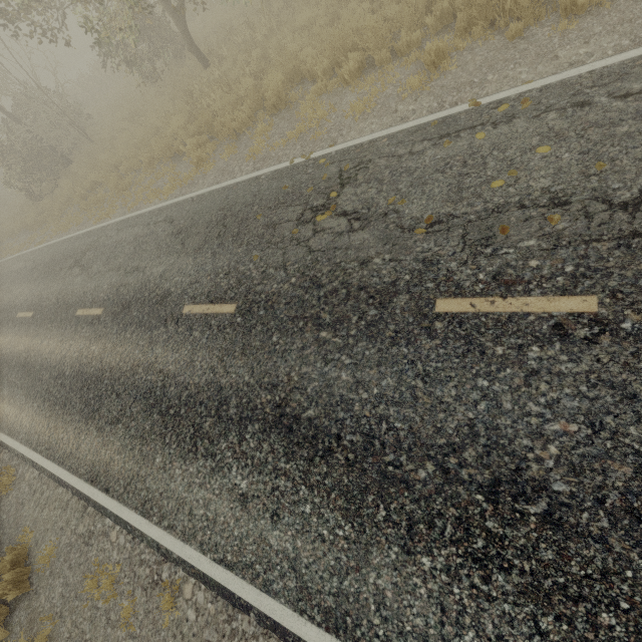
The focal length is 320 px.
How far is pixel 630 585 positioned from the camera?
7.65 feet

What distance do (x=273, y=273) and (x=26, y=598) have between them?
24.2 feet

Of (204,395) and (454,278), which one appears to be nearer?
(454,278)

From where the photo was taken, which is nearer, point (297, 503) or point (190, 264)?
point (297, 503)

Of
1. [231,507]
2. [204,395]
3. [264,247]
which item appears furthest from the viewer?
[264,247]

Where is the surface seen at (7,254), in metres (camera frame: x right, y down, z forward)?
(-17.56, -3.74, 17.98)

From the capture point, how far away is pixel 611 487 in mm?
2562

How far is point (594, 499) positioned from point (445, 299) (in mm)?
2234

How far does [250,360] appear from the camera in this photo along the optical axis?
5070 millimetres

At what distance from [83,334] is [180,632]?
7177mm

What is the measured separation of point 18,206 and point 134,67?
13.9 meters

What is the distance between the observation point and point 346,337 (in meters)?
4.35

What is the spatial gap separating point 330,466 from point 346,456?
24cm

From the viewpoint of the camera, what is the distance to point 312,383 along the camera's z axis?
4328 millimetres

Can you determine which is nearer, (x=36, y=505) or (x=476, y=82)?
(x=476, y=82)

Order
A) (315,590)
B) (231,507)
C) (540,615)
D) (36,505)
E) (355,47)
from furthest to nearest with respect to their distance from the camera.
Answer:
(355,47), (36,505), (231,507), (315,590), (540,615)

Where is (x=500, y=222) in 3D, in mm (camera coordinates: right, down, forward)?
(2199, -1213, 3941)

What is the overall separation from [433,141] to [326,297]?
121 inches

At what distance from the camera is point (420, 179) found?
4.91 meters

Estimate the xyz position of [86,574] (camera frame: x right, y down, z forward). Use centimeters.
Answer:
(-388, 420, 532)

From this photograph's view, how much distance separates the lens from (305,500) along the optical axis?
3.78 metres

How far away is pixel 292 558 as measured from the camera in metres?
3.62
